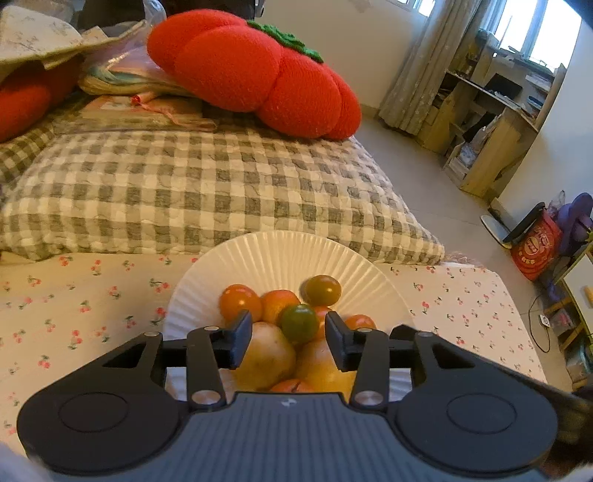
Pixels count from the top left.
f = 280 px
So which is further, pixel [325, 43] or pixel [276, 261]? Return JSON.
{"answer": "pixel [325, 43]"}
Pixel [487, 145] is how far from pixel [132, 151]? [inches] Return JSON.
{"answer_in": 73.8}
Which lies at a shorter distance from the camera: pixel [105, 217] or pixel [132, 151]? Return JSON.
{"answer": "pixel [105, 217]"}
